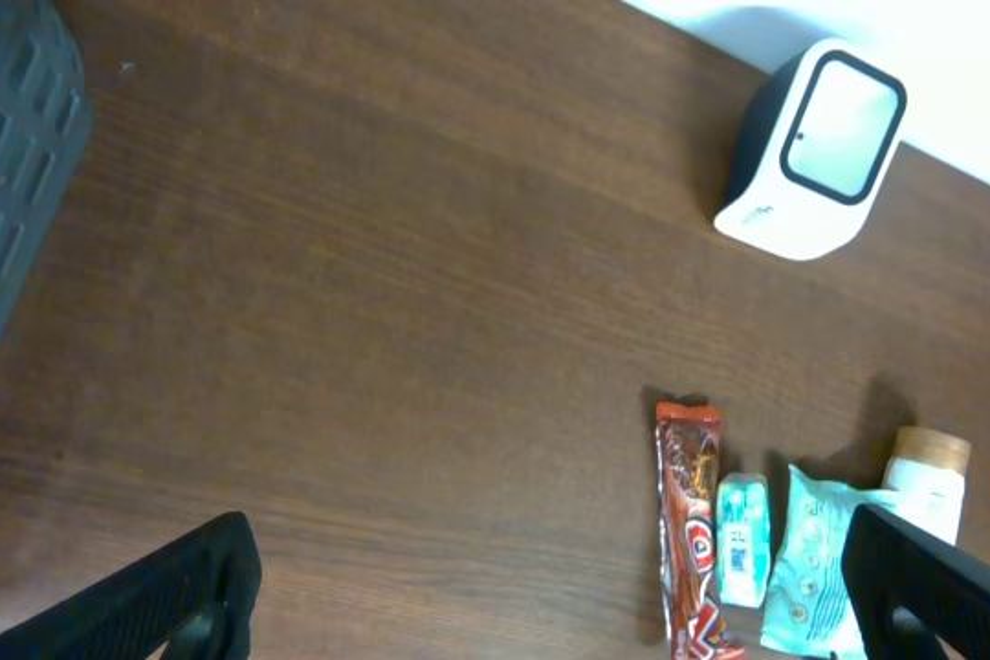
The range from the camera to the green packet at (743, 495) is 38.8 centimetres.
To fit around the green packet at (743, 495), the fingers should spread 3.4 centimetres.
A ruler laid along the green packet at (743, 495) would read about 8.5 centimetres.
